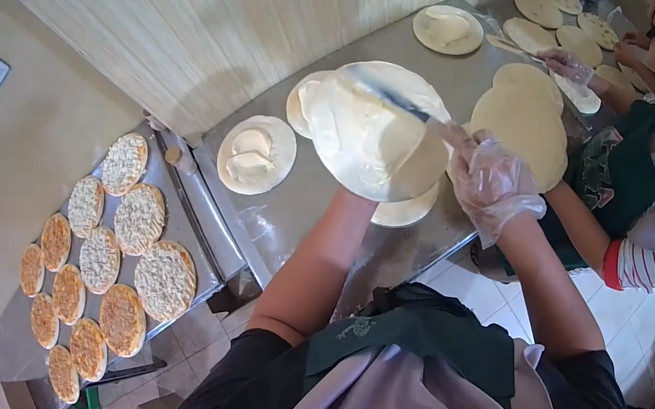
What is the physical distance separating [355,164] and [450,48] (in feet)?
1.986

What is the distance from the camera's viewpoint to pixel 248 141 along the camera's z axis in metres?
0.744

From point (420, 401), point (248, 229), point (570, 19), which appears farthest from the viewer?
point (570, 19)

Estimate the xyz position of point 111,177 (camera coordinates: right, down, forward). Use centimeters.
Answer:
(-65.6, -9.2, 81.6)

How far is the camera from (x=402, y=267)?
0.927 meters

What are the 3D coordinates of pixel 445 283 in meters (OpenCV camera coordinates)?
(0.514, 0.339, 1.310)

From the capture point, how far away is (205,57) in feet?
2.014

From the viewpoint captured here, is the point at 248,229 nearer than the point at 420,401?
No

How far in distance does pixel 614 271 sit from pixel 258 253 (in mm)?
723

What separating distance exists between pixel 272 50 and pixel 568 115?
0.767 m

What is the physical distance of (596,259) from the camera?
0.418m

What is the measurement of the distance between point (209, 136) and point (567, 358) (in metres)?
0.873

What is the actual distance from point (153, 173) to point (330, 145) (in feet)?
2.147

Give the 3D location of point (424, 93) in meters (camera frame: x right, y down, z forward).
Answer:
(0.132, -0.155, 0.413)

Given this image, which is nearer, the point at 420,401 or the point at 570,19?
the point at 420,401

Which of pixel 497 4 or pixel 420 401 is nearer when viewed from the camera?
pixel 420 401

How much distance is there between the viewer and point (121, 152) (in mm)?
818

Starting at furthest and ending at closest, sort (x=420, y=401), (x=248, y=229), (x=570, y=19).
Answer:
(x=570, y=19)
(x=248, y=229)
(x=420, y=401)

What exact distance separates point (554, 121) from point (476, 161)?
1.100ft

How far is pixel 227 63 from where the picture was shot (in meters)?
0.669

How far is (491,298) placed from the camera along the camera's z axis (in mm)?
1222

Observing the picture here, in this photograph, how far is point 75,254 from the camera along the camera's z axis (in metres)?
0.785

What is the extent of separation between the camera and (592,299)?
106.5cm
